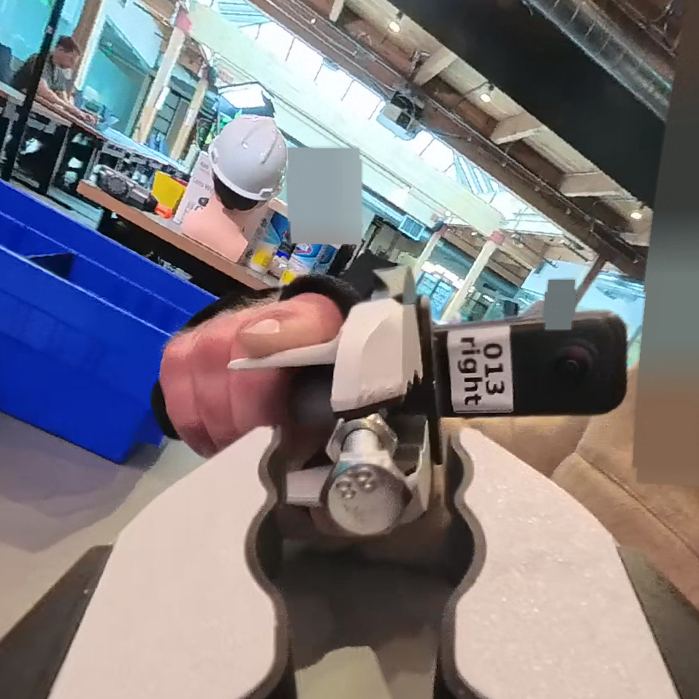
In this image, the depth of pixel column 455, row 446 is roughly 11.6 centimetres.
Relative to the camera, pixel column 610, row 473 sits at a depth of 35.4 centimetres.
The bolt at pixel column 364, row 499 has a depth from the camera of 11.7 centimetres.
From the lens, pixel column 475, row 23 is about 430.5 centimetres away.
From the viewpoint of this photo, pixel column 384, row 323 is 17.1 centimetres away.
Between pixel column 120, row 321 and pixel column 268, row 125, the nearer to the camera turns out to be pixel column 120, row 321.
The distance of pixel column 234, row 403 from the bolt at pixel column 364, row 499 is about 11.2 centimetres.
